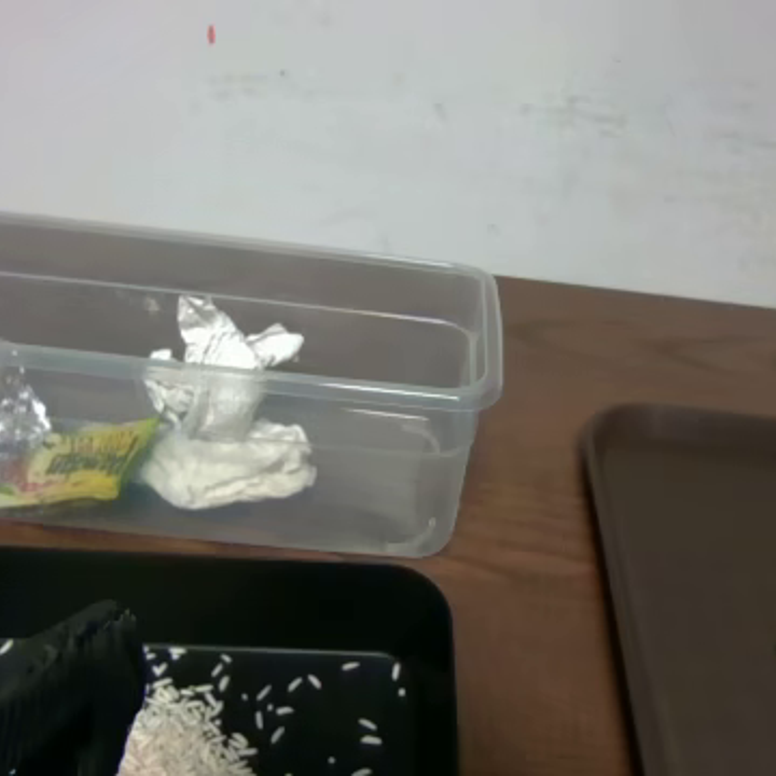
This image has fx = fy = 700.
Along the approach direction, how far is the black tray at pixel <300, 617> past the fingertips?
around 5.3 in

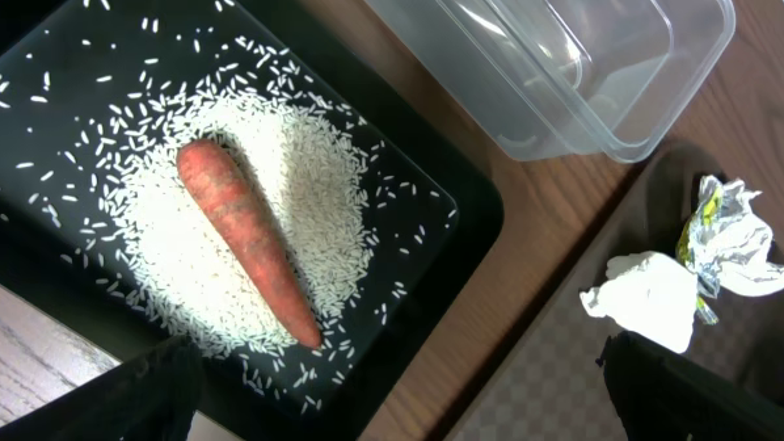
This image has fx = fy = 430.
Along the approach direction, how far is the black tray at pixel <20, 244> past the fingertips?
around 4.2 in

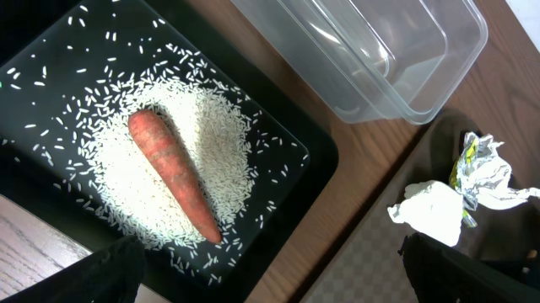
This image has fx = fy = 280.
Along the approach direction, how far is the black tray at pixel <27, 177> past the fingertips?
around 4.2 in

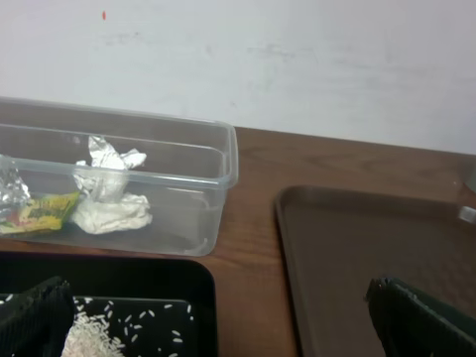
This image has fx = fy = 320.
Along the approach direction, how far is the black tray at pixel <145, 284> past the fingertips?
around 5.2 in

